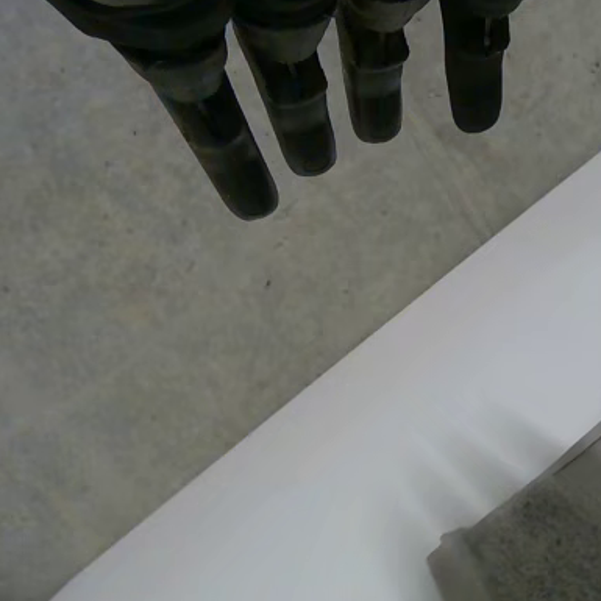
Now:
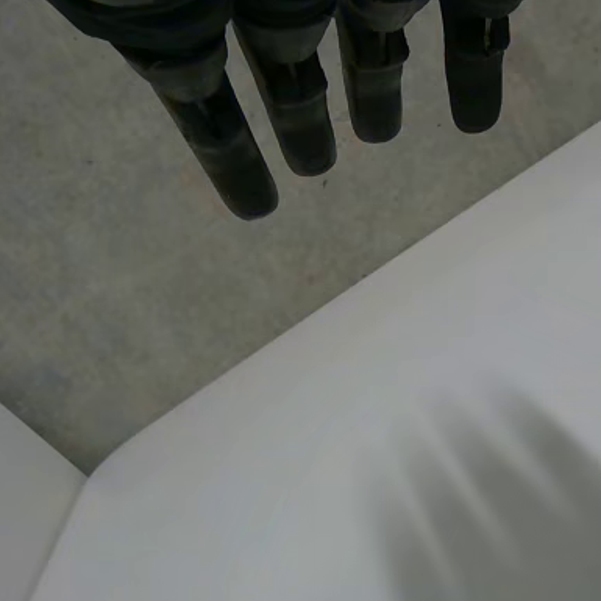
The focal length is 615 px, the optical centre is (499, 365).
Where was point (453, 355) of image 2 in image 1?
[417, 483]
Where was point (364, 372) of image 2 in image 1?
[322, 501]
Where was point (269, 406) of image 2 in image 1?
[221, 543]
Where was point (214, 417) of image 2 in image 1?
[162, 555]
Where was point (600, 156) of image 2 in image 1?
[554, 234]
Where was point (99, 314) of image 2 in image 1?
[27, 449]
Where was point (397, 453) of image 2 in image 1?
out of view
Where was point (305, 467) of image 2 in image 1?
out of view
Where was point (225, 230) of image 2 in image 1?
[164, 344]
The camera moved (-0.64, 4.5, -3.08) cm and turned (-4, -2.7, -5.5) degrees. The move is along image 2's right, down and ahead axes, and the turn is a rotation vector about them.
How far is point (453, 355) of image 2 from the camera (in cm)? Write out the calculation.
In image 1: (417, 483)
Lens distortion: small
With the camera's turn undone = (417, 483) rotated by (4, 2.7, 5.5) degrees = (438, 432)
Disparity in y = 432 - 355 = 77 px
Pixels from centre = 432 - 365 = 67 px
Depth = (focal length × move down - pixels from centre × move ahead) / disparity = (615 × 4.5 - 67 × (-3.08)) / 77 = (2767.5 - (-206.36)) / 77 = 2973.86 / 77 = 38.6 cm
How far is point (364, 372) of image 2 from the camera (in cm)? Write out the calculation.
In image 1: (322, 501)
Lens distortion: small
With the camera's turn undone = (322, 501) rotated by (4, 2.7, 5.5) degrees = (345, 440)
Disparity in y = 440 - 372 = 68 px
Pixels from centre = 440 - 365 = 75 px
Depth = (focal length × move down - pixels from centre × move ahead) / disparity = (615 × 4.5 - 75 × (-3.08)) / 68 = (2767.5 - (-231)) / 68 = 2998.5 / 68 = 44.1 cm
